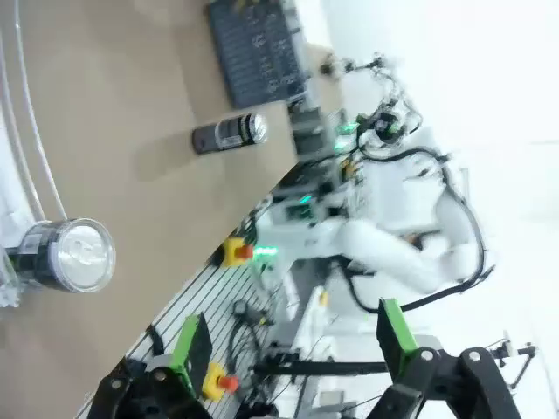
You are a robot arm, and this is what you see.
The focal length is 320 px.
Q: Along the viewing direction, how far away is the dark can near column 247, row 130?
A: Relative to the camera, the dark can near column 247, row 130 sits at a depth of 52.4cm.
Q: Check the length of the dark can near column 247, row 130.
A: The longest measurement of the dark can near column 247, row 130 is around 14.1cm.
